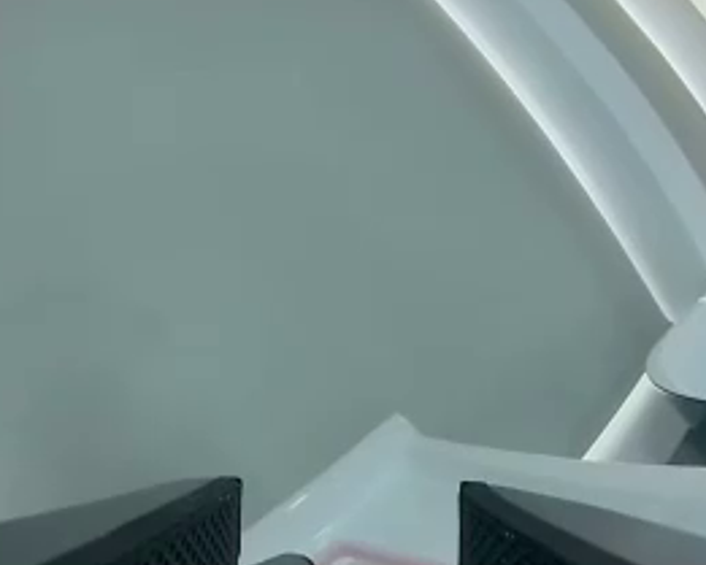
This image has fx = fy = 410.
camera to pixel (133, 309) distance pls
The distance from the camera to pixel (133, 309) comes out to 62 centimeters.
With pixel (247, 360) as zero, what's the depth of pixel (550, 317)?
Along the optical axis, pixel (550, 317) is offset behind pixel (247, 360) by 18 centimeters.
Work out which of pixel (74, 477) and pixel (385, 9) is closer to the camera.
Depth-wise, of pixel (74, 477) and pixel (385, 9), the nearer is pixel (74, 477).
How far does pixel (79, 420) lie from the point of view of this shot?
The distance from the camera to pixel (79, 420) comes out to 55 centimeters.
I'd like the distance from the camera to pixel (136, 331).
The scene depth at pixel (136, 331) is 61 centimeters.
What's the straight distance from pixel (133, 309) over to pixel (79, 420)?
The estimated distance from pixel (79, 420) to pixel (133, 309) is 20 centimeters.
